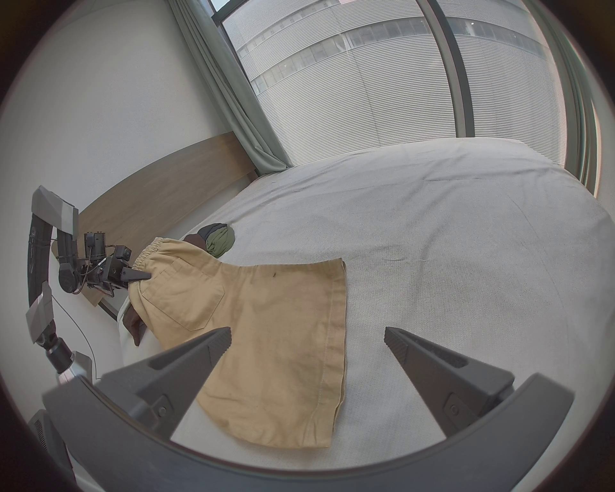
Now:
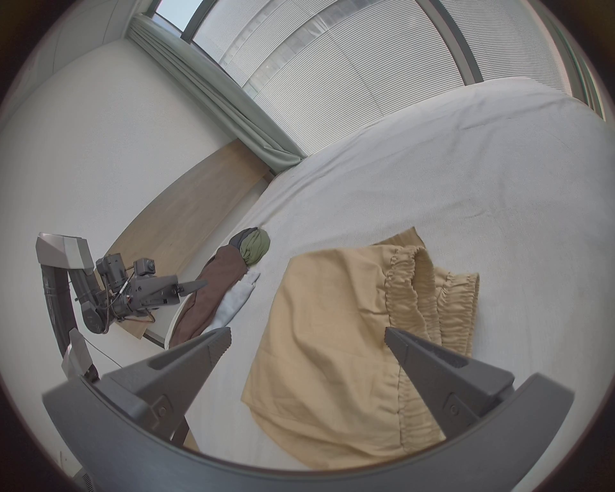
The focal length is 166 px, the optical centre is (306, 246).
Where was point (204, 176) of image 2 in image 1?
[190, 160]
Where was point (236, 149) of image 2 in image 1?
[229, 141]
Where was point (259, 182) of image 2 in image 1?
[242, 179]
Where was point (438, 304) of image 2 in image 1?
[343, 324]
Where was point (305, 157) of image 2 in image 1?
[291, 166]
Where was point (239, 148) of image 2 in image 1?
[231, 141]
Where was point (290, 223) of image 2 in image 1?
[256, 229]
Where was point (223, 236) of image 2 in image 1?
[194, 223]
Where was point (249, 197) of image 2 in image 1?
[228, 191]
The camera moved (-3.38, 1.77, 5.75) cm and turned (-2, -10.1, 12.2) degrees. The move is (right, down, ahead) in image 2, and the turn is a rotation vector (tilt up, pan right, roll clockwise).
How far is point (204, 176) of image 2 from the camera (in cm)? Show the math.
Same point in image 1: (190, 160)
Lens distortion: too large to triangulate
Depth by eye ~ 95.1 cm
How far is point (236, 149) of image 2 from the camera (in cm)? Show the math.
Same point in image 1: (229, 141)
Lens distortion: too large to triangulate
Depth by eye ~ 114.7 cm
